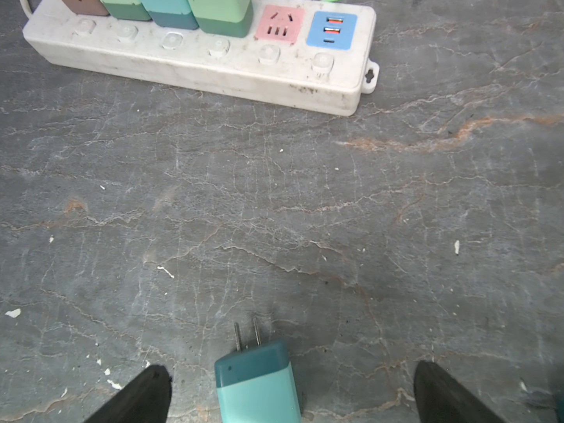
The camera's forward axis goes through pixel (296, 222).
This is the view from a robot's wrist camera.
Could you work out the 3D offset from the gripper's fingertips to the white power strip? Three numbers please, in metres, along the camera axes: x right, y down, z forward. Answer: (0.006, -0.154, 0.100)
